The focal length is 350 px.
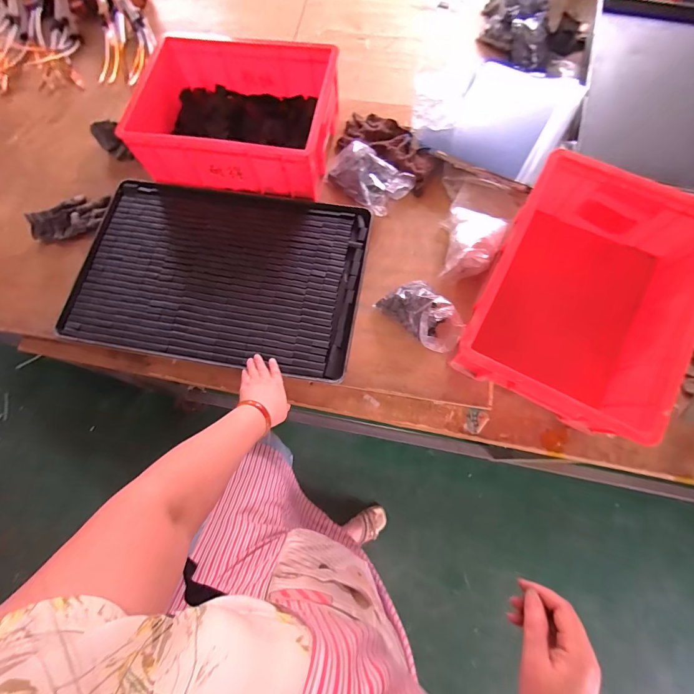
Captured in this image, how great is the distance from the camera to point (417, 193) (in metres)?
0.780

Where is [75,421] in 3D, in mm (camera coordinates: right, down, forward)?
(-1086, 299, 1401)

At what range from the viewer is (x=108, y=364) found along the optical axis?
2.321ft

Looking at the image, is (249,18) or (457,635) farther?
(457,635)

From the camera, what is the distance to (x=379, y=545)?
4.192 ft

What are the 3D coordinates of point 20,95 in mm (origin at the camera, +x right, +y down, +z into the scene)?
(-863, -665, 924)

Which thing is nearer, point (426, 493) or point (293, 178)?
point (293, 178)

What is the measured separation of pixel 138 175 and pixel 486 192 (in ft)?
2.703

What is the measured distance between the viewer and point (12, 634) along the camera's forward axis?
184 mm

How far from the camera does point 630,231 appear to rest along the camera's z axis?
0.638 m

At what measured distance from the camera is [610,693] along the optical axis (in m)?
1.182

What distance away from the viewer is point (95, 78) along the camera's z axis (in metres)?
0.946

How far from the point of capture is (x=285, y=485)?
687 millimetres

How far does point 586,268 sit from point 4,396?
2029mm

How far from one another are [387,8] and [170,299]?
1.009m

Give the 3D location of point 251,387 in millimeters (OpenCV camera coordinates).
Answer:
(-160, 68, 583)

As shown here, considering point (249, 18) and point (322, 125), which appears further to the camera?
point (249, 18)

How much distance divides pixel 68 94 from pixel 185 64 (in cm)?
38.6

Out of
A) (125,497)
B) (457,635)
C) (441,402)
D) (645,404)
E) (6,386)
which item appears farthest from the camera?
(6,386)

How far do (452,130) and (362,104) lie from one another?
25.1 cm

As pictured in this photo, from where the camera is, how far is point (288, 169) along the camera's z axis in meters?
0.696

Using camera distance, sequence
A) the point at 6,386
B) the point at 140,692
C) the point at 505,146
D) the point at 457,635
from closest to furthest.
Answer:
the point at 140,692 → the point at 505,146 → the point at 457,635 → the point at 6,386

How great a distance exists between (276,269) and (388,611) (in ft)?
2.154
